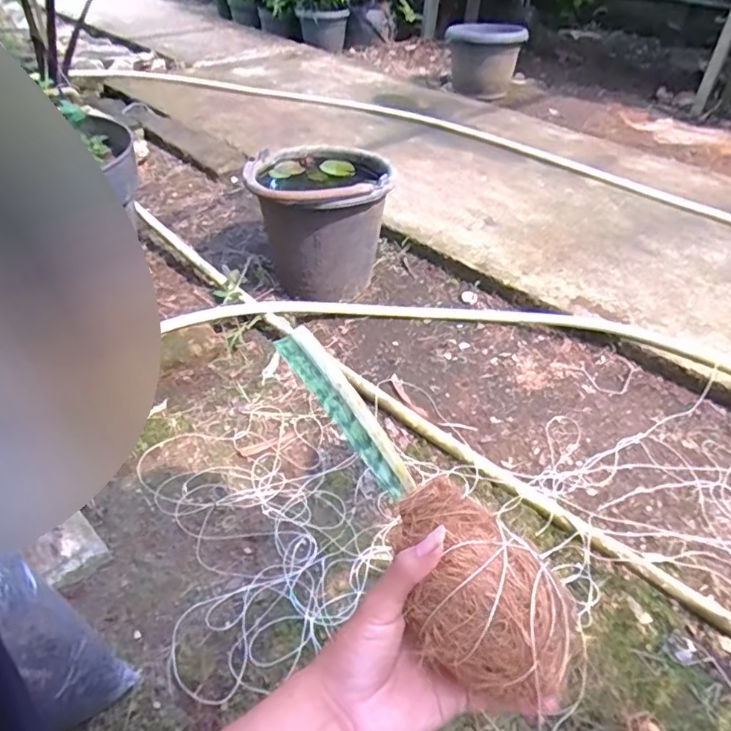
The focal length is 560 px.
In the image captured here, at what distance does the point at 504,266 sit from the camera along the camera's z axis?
3.917 ft

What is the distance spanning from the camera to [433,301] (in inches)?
46.21

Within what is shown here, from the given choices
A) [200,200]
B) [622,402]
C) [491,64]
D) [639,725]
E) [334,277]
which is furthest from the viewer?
[491,64]

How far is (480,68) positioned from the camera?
7.328 feet

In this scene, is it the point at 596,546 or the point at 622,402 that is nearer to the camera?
the point at 596,546

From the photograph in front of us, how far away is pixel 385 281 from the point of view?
122.4 cm

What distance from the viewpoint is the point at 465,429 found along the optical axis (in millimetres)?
895

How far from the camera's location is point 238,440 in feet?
2.830

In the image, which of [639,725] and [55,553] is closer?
[639,725]

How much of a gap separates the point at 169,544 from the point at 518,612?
569mm

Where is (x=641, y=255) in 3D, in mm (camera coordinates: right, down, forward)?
(621, -247, 1269)

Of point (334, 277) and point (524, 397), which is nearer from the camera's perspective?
point (524, 397)

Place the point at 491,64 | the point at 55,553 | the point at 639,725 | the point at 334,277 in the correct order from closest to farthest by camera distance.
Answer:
the point at 639,725 → the point at 55,553 → the point at 334,277 → the point at 491,64

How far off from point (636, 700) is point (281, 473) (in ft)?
1.652

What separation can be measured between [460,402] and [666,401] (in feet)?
1.152

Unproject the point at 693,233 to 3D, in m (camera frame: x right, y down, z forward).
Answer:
(0.795, -0.320, 1.367)

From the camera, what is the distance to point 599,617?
666mm

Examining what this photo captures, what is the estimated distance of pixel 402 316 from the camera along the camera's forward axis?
1.122 metres

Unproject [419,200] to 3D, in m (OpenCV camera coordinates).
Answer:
(0.135, -0.411, 1.409)

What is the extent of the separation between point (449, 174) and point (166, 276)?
82.6 cm

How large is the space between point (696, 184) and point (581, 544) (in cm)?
133.4

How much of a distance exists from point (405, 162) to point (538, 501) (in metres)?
1.134

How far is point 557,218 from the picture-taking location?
1.396 metres
